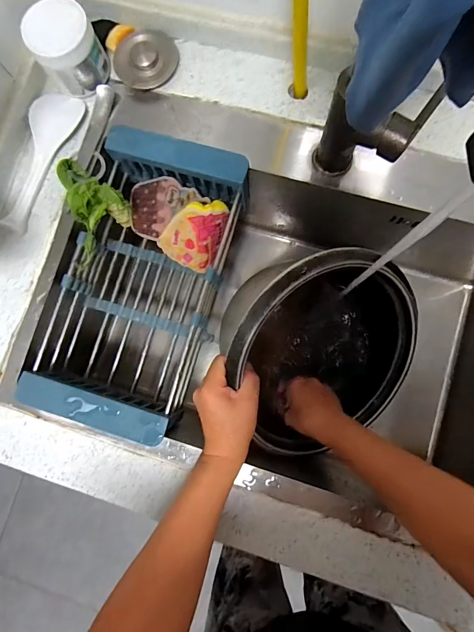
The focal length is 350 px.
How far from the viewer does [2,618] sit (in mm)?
1168

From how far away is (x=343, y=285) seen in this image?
529 millimetres

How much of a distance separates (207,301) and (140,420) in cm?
18.1

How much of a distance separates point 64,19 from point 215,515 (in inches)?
22.27

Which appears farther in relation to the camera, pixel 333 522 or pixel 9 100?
pixel 9 100

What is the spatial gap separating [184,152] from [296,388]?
34.4 cm

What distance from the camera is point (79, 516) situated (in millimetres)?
1206

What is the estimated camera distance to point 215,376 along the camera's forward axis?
378 millimetres

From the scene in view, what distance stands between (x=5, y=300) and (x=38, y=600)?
1245 millimetres

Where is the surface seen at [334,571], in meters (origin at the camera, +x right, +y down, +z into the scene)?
(0.106, 0.278, 0.383)

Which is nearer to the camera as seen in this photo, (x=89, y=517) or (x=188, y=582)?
(x=188, y=582)

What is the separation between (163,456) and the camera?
41.3cm

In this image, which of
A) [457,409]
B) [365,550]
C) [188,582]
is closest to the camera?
[188,582]

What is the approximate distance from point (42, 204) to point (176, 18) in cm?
29.0

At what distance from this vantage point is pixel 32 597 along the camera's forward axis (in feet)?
3.83

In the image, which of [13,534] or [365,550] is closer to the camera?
[365,550]

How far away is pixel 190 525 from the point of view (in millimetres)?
329

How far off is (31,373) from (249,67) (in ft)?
1.61

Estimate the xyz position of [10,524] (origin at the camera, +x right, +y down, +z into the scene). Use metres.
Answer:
(-0.785, 0.722, 1.216)

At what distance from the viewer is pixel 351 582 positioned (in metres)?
0.38

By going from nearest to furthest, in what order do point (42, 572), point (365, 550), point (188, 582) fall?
1. point (188, 582)
2. point (365, 550)
3. point (42, 572)

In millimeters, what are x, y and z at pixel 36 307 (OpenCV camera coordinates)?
(-255, -10, 447)

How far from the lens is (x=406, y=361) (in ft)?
1.59
